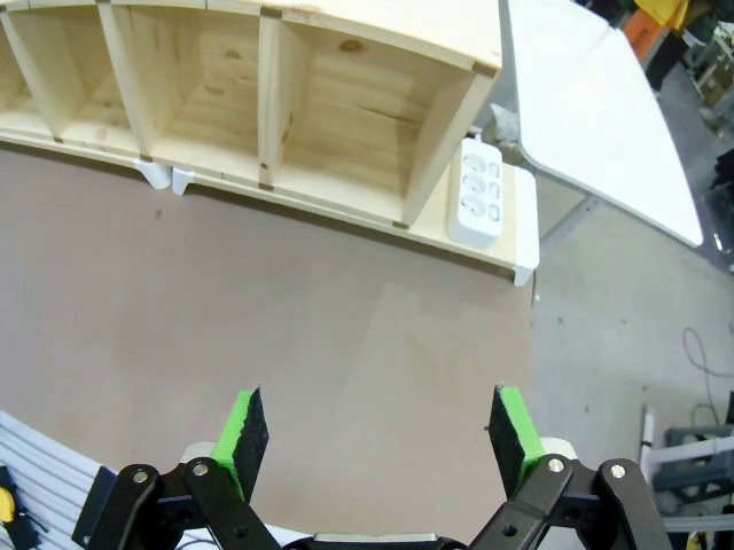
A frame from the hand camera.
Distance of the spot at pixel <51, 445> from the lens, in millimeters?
394 millimeters.
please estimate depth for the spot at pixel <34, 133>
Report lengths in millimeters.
492 millimeters, roughly.
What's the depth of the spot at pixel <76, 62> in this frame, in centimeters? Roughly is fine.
It's 46 centimeters away.
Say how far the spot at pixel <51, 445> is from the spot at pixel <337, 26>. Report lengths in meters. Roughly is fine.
~0.58 meters
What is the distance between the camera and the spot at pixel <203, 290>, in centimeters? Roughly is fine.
52 centimeters or so.
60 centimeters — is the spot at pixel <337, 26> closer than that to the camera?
yep
